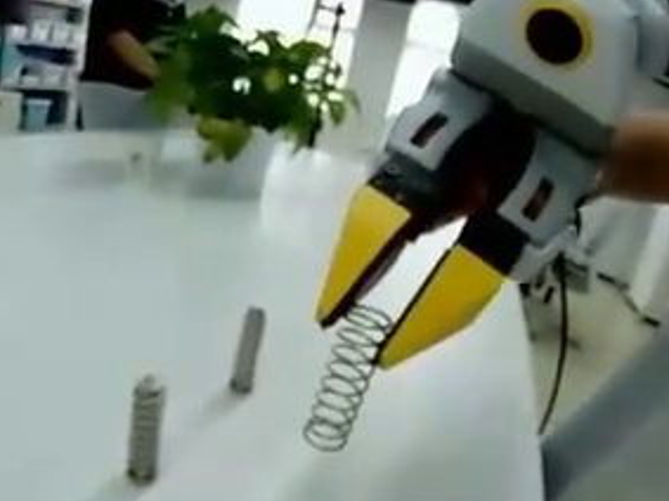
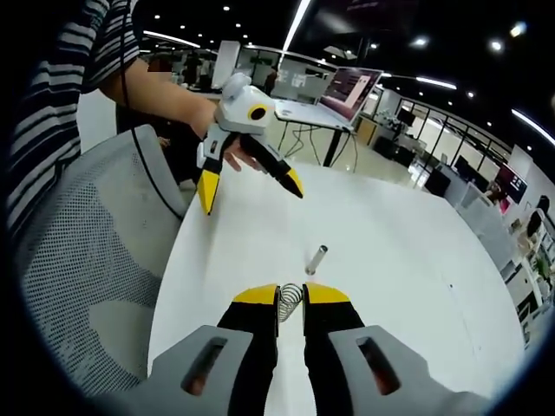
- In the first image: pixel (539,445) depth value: 358 mm
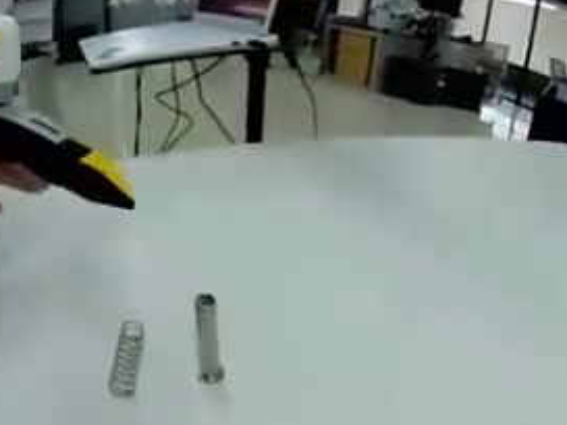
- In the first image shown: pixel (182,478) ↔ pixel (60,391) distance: 101 mm
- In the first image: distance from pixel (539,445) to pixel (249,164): 653 mm
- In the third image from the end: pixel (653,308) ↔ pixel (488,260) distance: 4737 mm
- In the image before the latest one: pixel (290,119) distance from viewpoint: 516 mm
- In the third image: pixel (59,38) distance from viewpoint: 4812 mm
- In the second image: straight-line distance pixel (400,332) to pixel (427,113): 6632 mm
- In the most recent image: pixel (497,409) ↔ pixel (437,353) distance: 60 mm
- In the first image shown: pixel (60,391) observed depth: 261 mm
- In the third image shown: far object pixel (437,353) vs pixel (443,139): pixel (443,139)
